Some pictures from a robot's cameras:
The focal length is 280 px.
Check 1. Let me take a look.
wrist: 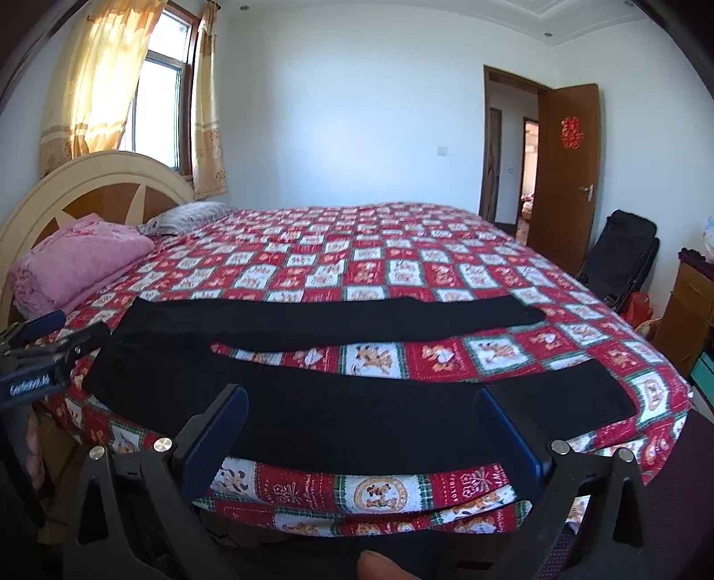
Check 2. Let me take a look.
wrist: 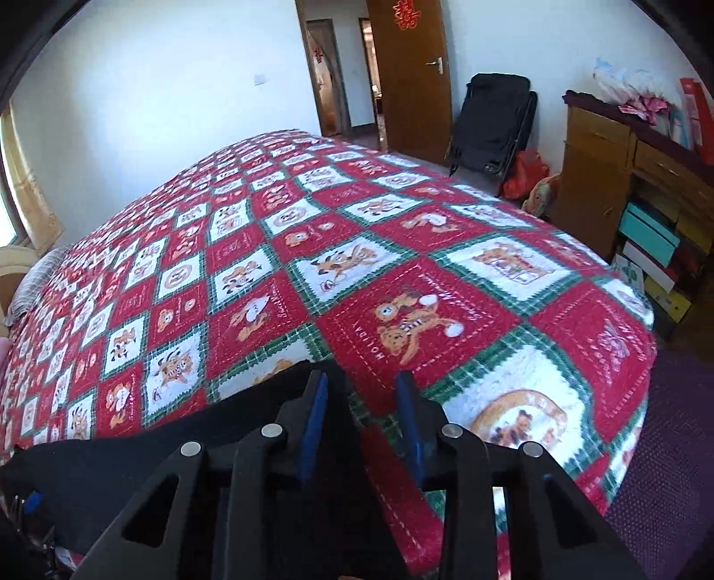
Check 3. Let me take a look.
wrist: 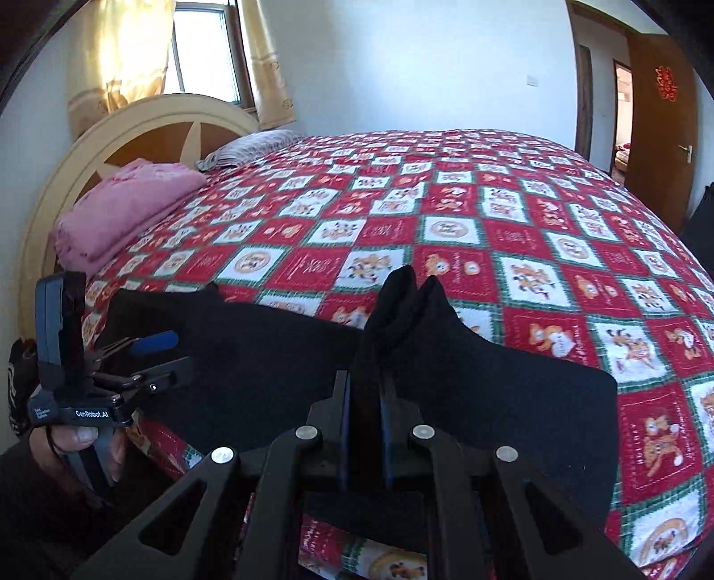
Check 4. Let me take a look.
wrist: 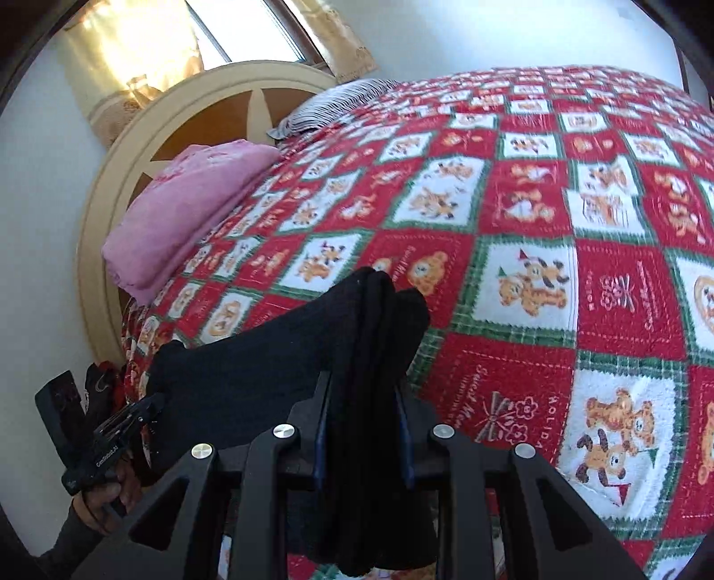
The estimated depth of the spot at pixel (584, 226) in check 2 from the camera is 2.8 feet.
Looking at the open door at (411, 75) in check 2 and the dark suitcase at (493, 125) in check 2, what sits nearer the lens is the dark suitcase.
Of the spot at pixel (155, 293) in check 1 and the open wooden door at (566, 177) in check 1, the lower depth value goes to the spot at pixel (155, 293) in check 1.
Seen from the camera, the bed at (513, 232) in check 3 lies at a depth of 1.1 feet.
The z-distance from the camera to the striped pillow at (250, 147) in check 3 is 3.7 feet.
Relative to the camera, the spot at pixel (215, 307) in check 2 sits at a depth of 0.8 feet.
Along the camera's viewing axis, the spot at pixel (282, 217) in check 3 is 1.5 feet out.
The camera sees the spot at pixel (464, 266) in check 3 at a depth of 1.0 feet.
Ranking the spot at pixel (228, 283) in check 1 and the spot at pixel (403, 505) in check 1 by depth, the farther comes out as the spot at pixel (228, 283) in check 1.
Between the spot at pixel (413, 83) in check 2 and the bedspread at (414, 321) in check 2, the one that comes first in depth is the bedspread at (414, 321) in check 2.
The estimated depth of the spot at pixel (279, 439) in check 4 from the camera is 0.2 feet.
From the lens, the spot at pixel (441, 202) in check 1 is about 8.0 feet away.
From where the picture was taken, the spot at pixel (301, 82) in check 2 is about 5.7 feet away.
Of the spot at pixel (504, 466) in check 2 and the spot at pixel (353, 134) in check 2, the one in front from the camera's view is the spot at pixel (504, 466) in check 2.
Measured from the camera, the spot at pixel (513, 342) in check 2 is 0.4 feet away.
